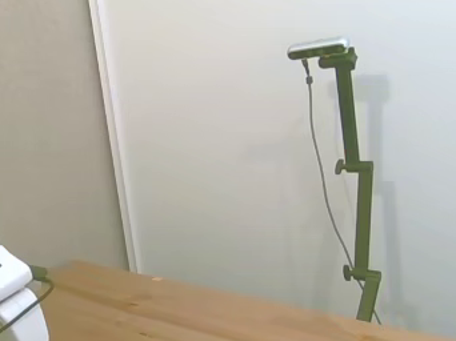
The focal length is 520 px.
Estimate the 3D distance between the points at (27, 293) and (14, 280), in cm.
2.5
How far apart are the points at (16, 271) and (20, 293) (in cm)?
2.7
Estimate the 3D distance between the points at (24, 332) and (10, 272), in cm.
7.0
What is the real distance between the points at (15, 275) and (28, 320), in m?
0.05
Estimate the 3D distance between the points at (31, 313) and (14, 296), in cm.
2.8
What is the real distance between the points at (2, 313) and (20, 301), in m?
0.03
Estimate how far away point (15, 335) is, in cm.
58.9
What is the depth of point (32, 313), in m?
0.60
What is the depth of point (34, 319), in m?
0.60
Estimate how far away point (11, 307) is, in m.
0.59
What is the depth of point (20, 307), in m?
0.59
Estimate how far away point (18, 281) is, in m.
0.59
